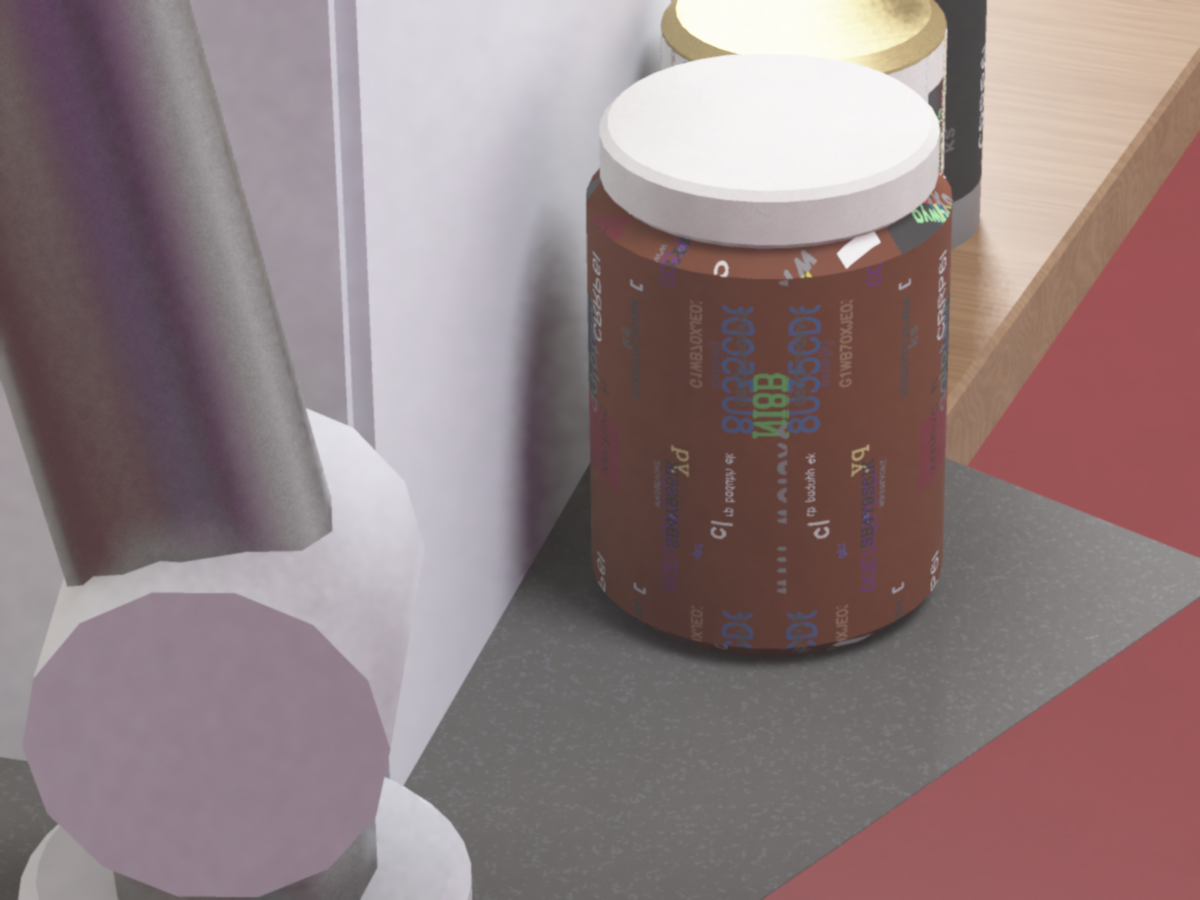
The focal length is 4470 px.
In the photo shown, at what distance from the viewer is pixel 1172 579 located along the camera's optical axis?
1.116 m

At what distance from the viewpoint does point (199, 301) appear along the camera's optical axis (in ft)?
2.828

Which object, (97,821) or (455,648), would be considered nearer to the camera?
(97,821)

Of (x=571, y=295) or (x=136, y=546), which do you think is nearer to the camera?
(x=136, y=546)

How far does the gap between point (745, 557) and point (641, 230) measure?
0.276ft

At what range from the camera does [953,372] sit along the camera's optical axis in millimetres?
1214

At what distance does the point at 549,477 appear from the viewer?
44.64 inches

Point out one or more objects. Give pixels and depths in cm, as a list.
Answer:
- jar [768, 352]: 103.9 cm

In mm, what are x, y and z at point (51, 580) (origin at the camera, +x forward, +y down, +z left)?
(1023, 30, 126)

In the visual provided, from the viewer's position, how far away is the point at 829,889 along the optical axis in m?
2.434

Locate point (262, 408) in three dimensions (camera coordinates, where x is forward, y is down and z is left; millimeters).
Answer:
(879, -8, 66)

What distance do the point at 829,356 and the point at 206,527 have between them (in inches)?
8.35

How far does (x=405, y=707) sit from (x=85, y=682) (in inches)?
6.38

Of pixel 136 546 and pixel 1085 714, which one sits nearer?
pixel 136 546

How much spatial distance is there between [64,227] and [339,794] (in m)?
0.130

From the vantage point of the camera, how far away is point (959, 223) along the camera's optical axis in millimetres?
1277

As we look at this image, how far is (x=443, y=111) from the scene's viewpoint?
1004 millimetres

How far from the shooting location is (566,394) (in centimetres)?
114.0
